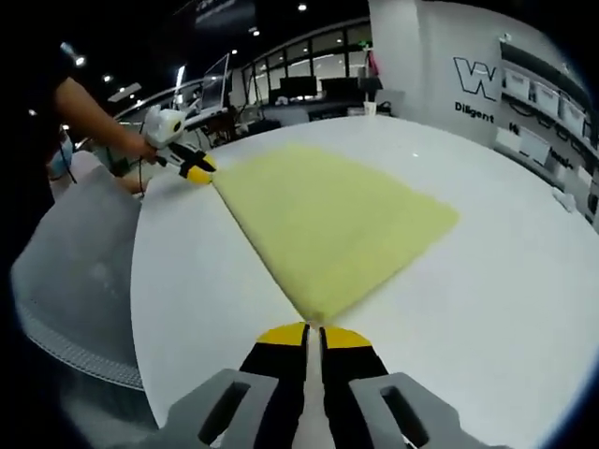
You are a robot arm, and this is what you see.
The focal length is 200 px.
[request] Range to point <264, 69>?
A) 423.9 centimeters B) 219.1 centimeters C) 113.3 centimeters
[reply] A
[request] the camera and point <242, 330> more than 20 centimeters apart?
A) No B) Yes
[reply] A
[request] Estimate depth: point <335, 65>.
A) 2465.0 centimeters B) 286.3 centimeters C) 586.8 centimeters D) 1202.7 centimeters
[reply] B
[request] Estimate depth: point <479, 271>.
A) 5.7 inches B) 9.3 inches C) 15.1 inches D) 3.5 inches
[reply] A
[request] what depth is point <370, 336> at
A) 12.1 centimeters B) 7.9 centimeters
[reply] A
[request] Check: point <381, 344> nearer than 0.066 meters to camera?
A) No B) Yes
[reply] A
